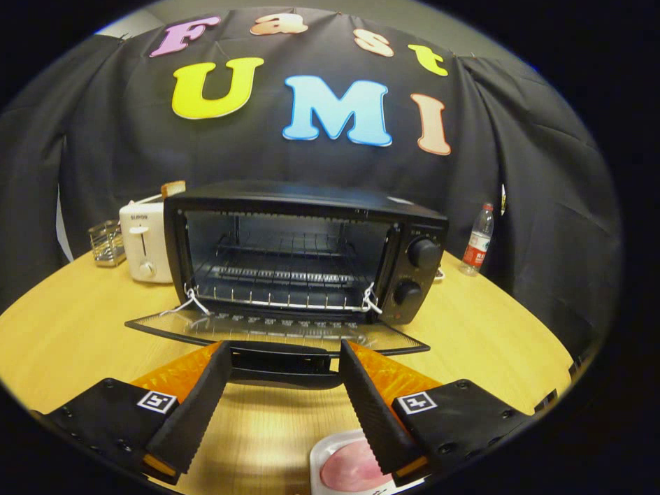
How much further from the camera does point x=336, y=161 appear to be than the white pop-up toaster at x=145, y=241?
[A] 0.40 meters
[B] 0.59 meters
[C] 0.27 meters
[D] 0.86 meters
[A]
